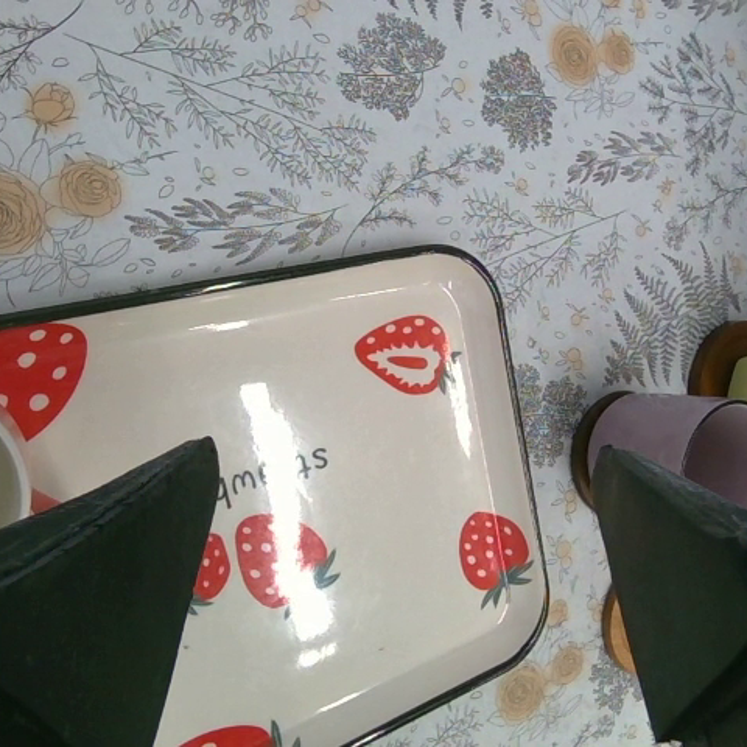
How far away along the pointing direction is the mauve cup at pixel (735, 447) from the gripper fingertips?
0.16 meters
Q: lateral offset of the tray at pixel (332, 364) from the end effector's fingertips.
left: 0.04 meters
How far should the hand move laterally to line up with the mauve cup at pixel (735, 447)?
right: 0.21 meters
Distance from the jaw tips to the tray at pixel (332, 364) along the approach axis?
0.16 meters
